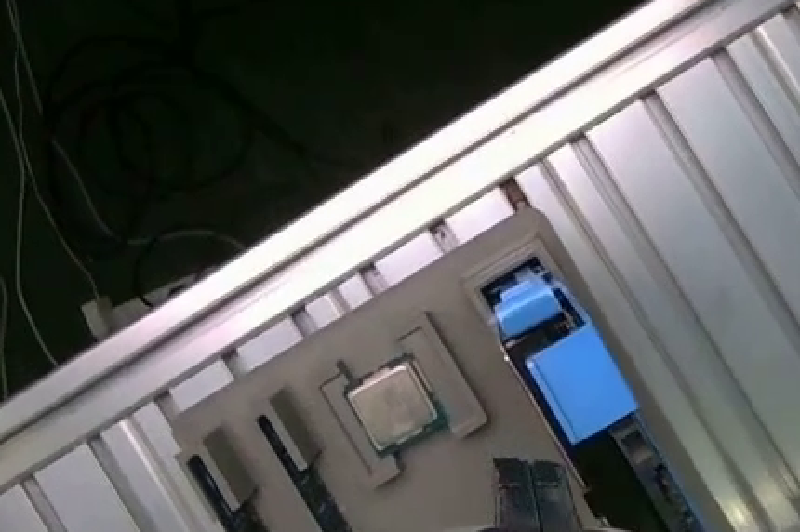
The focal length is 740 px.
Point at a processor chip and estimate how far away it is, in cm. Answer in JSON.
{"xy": [395, 408], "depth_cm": 33.6}
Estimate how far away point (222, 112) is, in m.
1.20
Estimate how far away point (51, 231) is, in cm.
120.6
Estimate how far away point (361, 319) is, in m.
0.35
